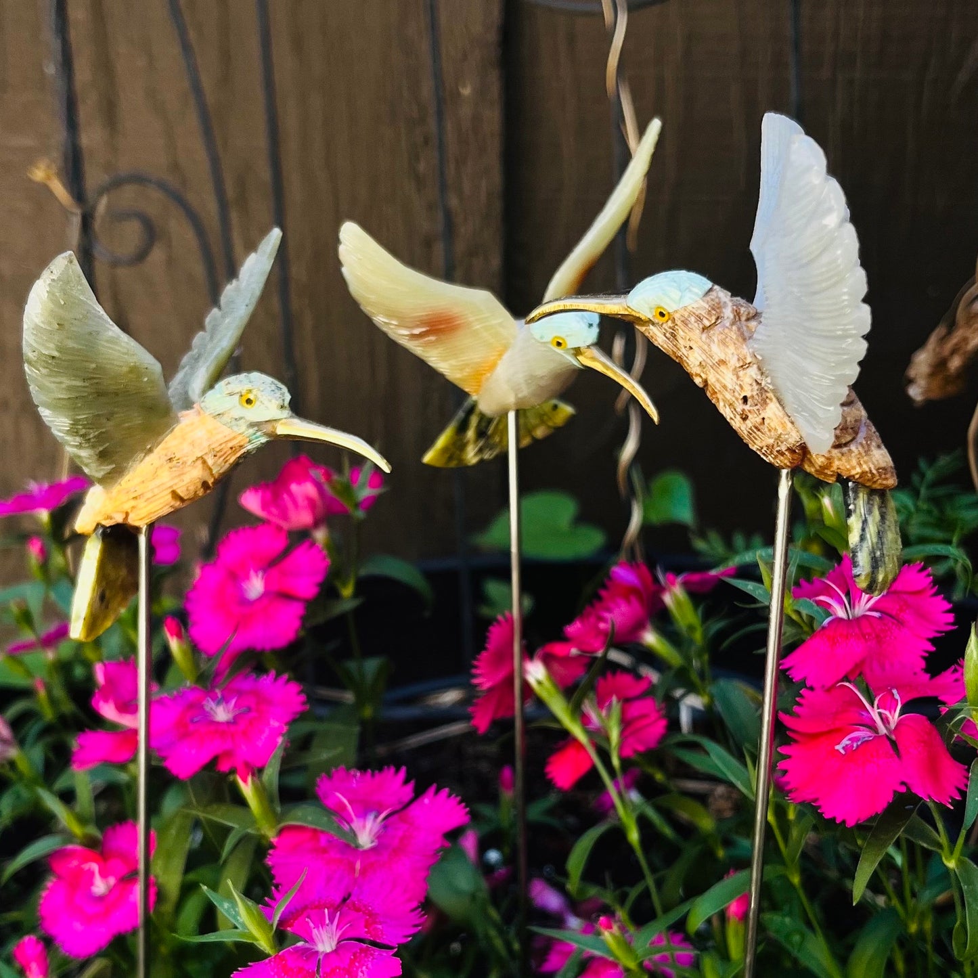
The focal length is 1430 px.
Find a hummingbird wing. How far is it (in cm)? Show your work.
Location: (806, 283)
Edge pixels: (791, 121), (824, 450)
Size in the image = √((824 - 791)² + (450 - 121)²) = 331 px
Actual size ≈ 5.7 cm
Distance = focal length · actual size / size in the image = 1430 · 5.7 / 331 = 24.6 cm
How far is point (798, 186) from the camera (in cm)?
24.2
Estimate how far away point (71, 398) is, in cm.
27.7
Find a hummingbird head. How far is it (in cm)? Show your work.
Location: (273, 415)
Edge pixels: (208, 390), (388, 465)
Size in the image = √((388 - 208)² + (465 - 390)²) = 195 px
Actual size ≈ 3.8 cm
Distance = focal length · actual size / size in the image = 1430 · 3.8 / 195 = 27.9 cm
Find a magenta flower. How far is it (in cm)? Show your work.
Location: (371, 830)
Edge pixels: (268, 859), (465, 809)
Size in the image = √((465 - 268)² + (859 - 809)²) = 203 px
Actual size ≈ 4.4 cm
Distance = focal length · actual size / size in the image = 1430 · 4.4 / 203 = 31.0 cm
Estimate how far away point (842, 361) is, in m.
0.245
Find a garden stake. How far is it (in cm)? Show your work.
Location: (784, 377)
Edge pixels: (749, 975), (767, 118)
Size in the image = √((767 - 749)² + (975 - 118)²) = 857 px
Actual size ≈ 15.4 cm
Distance = focal length · actual size / size in the image = 1430 · 15.4 / 857 = 25.7 cm
